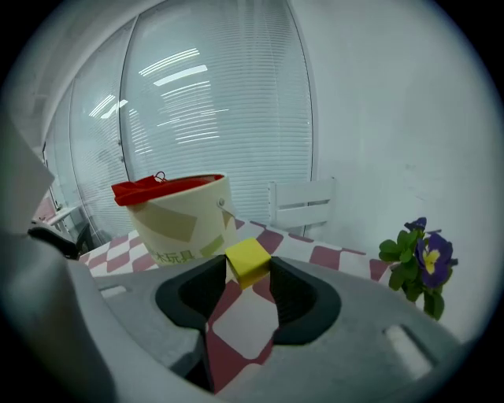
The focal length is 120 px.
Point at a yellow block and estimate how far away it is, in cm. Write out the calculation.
Position in the image: (248, 261)
Edge pixels: (231, 270), (268, 253)
Span in the image = √((268 - 231)² + (270 - 253)²) = 41 px
Real span ≈ 3.8 cm
Depth = focal length · real span / span in the image = 120 · 3.8 / 41 = 11.1 cm
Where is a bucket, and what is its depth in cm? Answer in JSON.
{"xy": [177, 219], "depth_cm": 12.1}
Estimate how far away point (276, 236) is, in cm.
32.0
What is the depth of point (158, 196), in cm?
10.7
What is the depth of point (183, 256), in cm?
13.7
